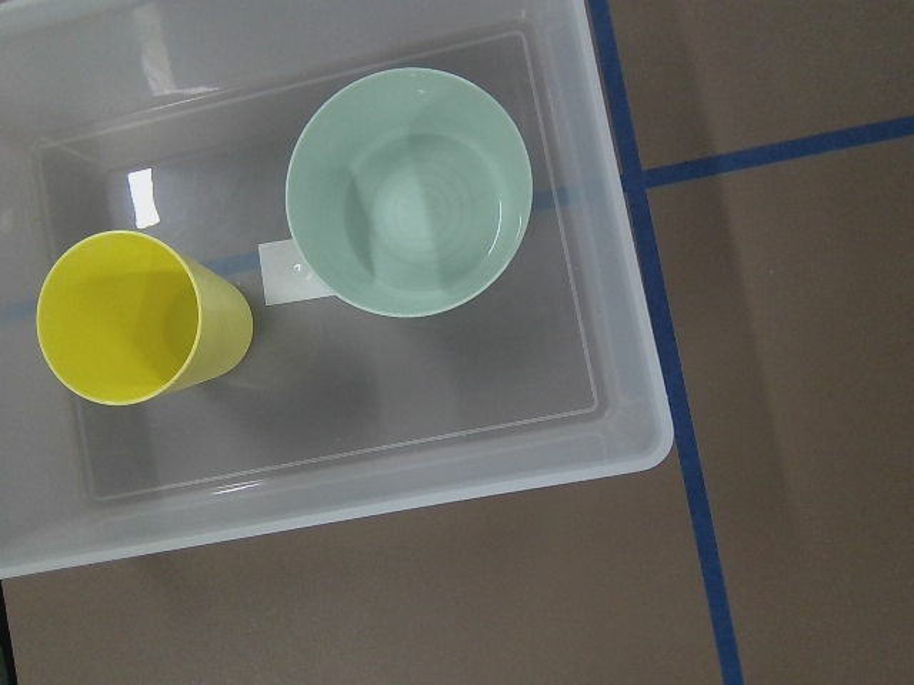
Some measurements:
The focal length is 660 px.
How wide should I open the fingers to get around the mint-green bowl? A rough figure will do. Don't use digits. Twelve centimetres
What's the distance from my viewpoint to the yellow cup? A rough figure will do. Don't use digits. Thirty-four centimetres
